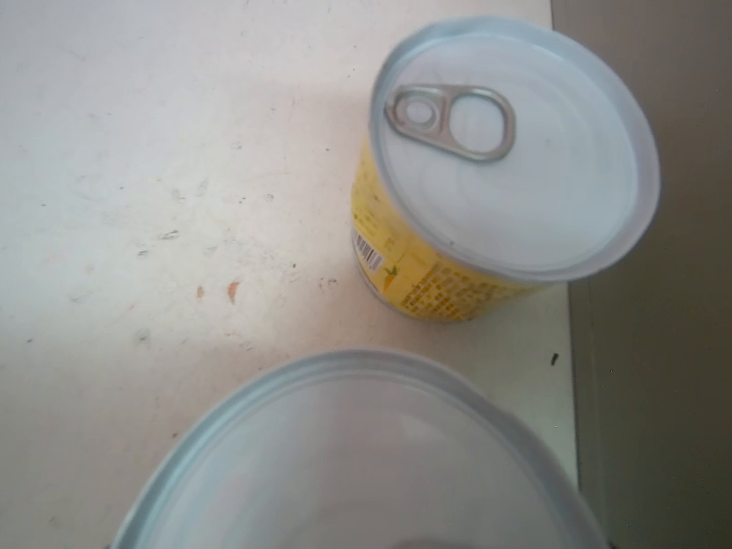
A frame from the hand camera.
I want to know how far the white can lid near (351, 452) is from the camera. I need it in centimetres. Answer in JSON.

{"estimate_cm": 8.2}

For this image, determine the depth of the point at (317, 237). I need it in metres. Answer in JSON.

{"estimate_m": 0.130}

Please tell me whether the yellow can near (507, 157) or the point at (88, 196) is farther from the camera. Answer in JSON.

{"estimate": "point at (88, 196)"}

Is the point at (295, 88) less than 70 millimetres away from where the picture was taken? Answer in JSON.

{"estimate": false}

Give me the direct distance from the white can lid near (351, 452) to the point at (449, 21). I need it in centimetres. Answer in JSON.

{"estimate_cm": 11.3}

